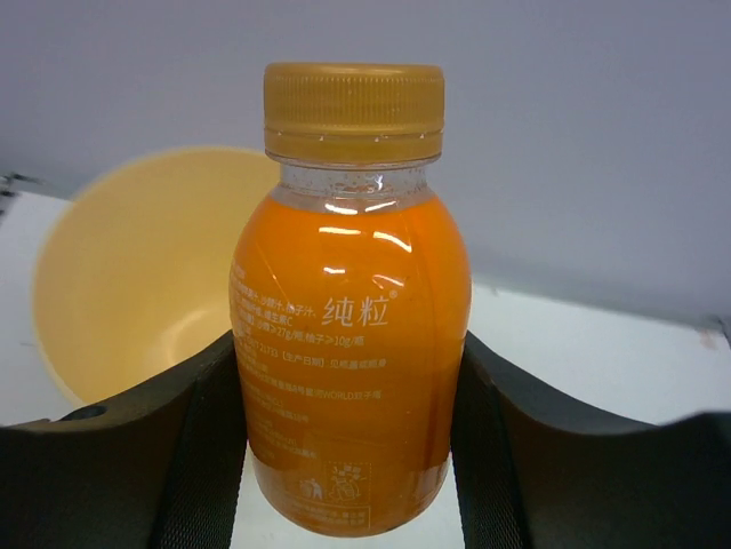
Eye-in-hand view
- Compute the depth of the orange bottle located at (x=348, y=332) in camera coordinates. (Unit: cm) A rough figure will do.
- 9 cm
